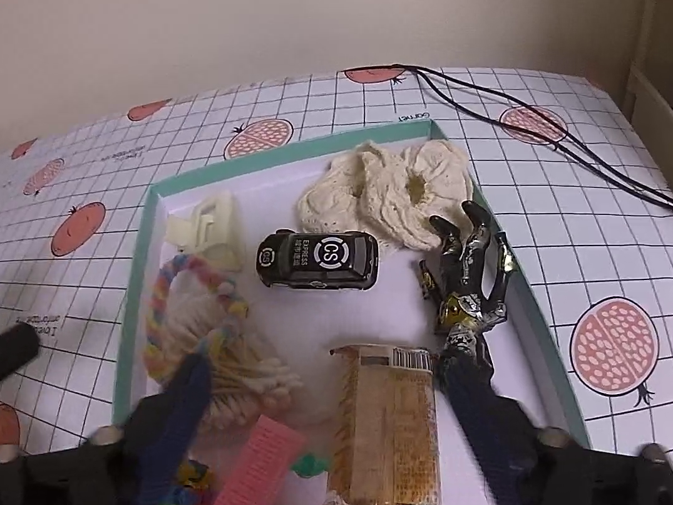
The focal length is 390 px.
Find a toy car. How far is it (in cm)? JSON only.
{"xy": [317, 259], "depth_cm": 21.0}
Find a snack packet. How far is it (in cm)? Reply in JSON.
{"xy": [385, 440], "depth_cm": 13.9}
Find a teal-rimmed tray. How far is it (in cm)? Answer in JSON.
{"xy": [134, 284], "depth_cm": 23.4}
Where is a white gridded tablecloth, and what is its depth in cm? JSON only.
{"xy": [632, 252], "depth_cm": 21.1}
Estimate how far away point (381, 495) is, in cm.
12.0
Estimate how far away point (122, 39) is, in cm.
40.2
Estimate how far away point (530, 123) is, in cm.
30.5
